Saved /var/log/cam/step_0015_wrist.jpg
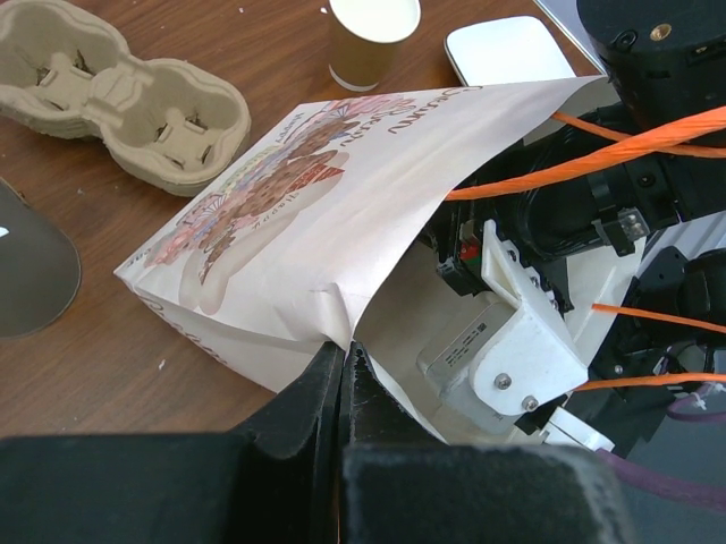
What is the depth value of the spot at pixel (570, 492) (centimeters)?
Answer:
3.2 cm
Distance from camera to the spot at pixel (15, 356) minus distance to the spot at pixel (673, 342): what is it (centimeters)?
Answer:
-10.5 cm
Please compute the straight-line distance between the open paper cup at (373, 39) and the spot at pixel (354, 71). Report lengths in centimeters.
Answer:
5.7 cm
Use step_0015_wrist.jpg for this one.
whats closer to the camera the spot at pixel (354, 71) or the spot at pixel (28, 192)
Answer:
the spot at pixel (28, 192)
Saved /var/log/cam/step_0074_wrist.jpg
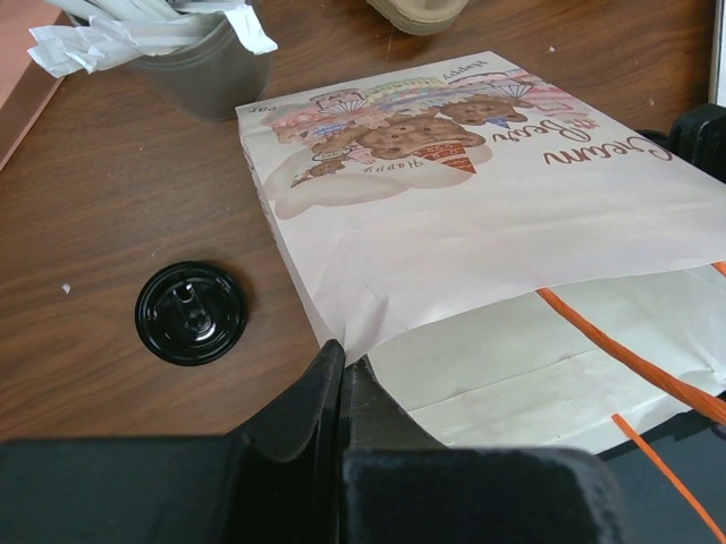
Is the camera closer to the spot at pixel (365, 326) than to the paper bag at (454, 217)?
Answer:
yes
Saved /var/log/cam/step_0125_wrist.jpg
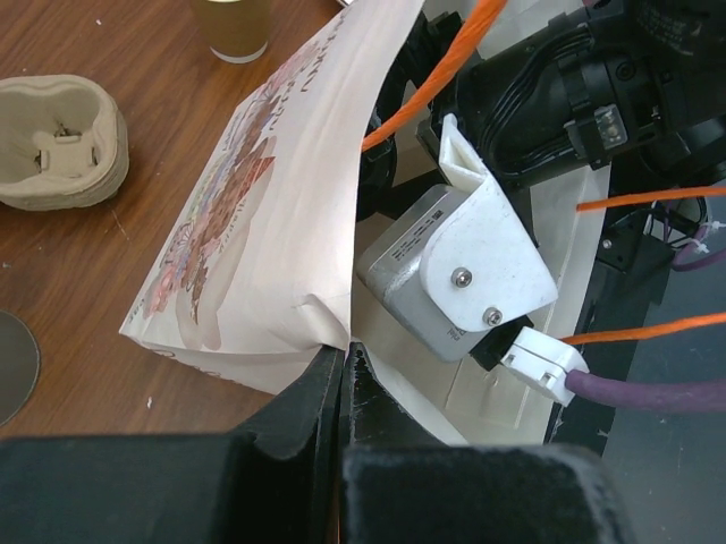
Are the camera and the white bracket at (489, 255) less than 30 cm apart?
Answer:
yes
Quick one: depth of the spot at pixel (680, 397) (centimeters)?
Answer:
10.8 cm
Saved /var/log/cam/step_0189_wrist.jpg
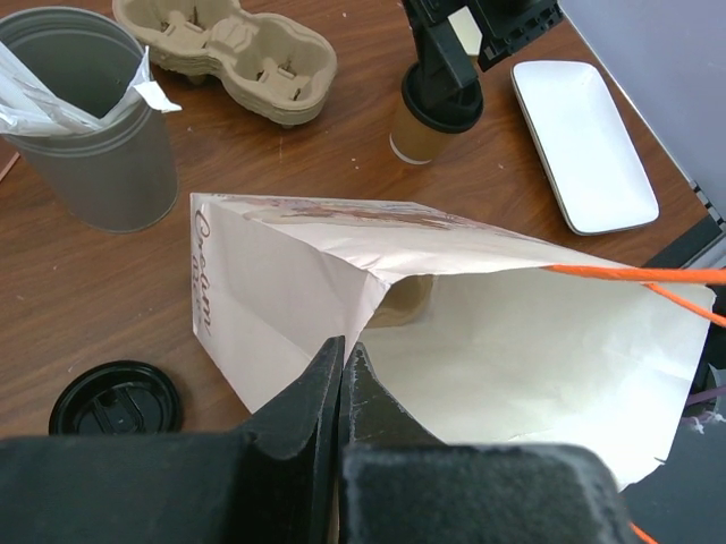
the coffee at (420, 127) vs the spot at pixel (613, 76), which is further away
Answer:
the spot at pixel (613, 76)
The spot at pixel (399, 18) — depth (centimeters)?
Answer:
59.2 cm
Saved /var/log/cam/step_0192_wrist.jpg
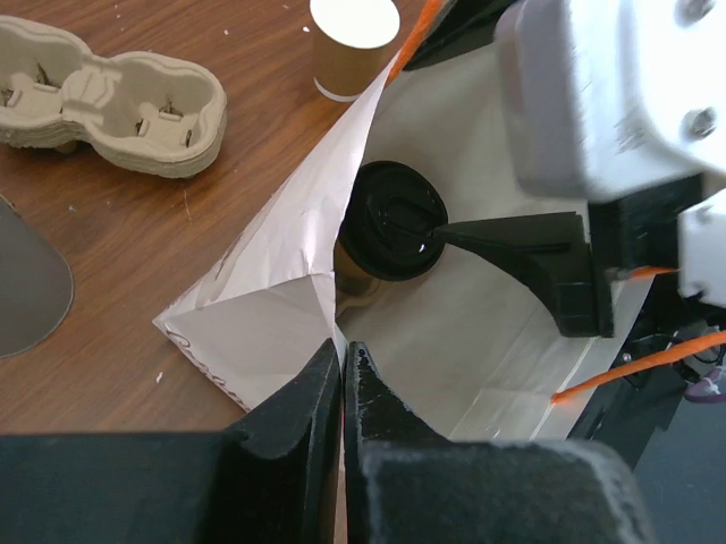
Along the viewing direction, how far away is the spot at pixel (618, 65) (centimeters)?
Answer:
7.4 cm
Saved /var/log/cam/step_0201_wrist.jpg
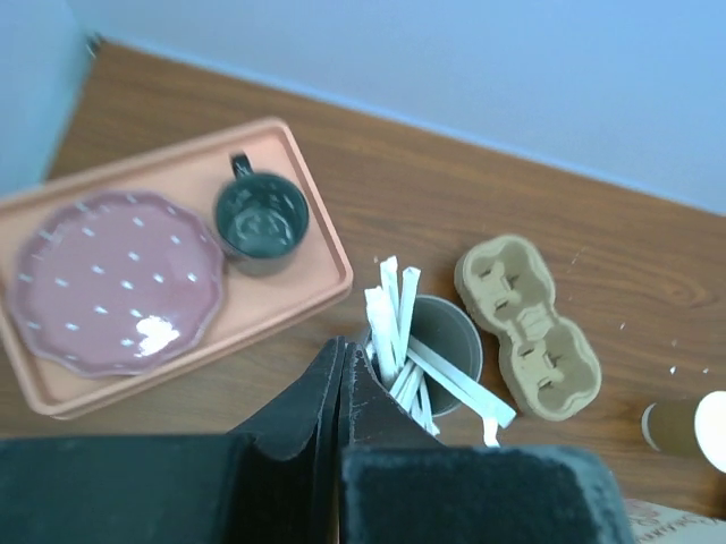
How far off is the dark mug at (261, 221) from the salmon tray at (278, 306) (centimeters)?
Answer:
9.7 cm
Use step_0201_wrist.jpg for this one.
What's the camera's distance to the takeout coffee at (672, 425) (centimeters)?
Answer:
52.3 cm
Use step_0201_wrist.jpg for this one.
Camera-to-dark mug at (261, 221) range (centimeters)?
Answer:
49.4 cm
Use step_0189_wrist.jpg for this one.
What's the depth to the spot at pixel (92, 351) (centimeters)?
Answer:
38.1 cm
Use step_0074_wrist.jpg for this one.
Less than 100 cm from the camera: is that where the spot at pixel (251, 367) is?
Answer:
yes
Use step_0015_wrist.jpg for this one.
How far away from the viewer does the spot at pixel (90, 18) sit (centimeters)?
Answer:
36.5 cm
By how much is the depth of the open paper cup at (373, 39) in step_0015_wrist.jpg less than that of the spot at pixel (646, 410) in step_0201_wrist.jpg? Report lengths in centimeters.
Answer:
17.6 cm
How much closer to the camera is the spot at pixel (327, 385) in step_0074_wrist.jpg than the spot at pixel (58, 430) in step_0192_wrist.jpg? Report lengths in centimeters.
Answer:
23.0 cm
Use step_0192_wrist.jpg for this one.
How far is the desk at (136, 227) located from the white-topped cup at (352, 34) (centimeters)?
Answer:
27.0 cm
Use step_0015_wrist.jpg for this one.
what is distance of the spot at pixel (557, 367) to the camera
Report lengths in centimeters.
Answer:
15.6 cm
